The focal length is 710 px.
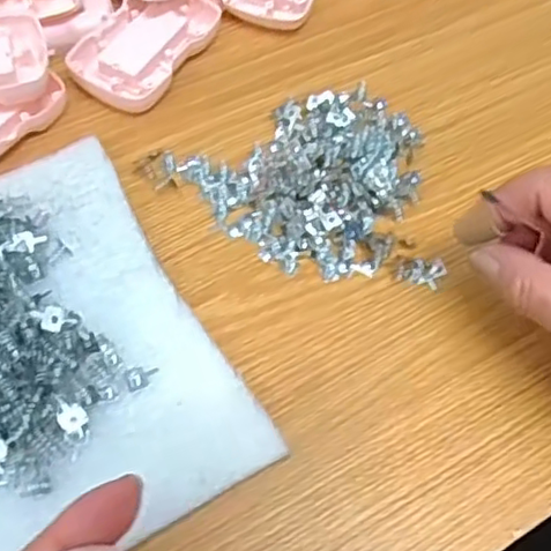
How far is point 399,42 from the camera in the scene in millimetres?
425

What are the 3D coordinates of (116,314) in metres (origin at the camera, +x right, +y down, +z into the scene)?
(-0.070, 0.017, 0.309)

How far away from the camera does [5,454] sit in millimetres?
269

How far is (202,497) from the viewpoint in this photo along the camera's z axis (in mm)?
274

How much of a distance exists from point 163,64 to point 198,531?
0.24 m

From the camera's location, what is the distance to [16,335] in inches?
11.20

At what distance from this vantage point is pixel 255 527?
28.0 centimetres

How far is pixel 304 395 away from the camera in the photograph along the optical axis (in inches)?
12.07

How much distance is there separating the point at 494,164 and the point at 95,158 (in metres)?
0.21

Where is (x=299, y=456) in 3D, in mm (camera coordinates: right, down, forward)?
(10, 75, 294)

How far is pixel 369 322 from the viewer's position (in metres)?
0.33

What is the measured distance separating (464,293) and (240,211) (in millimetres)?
115

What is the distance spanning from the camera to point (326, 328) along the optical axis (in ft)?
1.06

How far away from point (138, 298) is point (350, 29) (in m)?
0.22

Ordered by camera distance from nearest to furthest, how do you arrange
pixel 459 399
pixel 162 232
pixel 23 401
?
pixel 23 401 → pixel 459 399 → pixel 162 232

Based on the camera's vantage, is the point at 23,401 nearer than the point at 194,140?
Yes

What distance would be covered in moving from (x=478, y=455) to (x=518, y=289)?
7.3 cm

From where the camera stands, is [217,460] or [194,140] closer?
[217,460]

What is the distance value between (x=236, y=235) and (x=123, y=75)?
0.374 feet

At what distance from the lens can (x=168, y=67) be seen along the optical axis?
385 millimetres

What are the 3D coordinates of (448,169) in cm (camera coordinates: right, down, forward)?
(9.2, -5.6, 37.5)

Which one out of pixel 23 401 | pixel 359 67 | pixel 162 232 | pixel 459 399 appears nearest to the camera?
pixel 23 401

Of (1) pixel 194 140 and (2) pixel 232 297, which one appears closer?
(2) pixel 232 297
